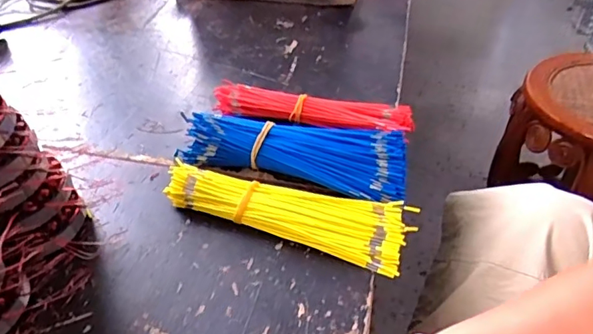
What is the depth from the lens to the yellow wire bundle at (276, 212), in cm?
49.7
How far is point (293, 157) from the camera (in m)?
0.53
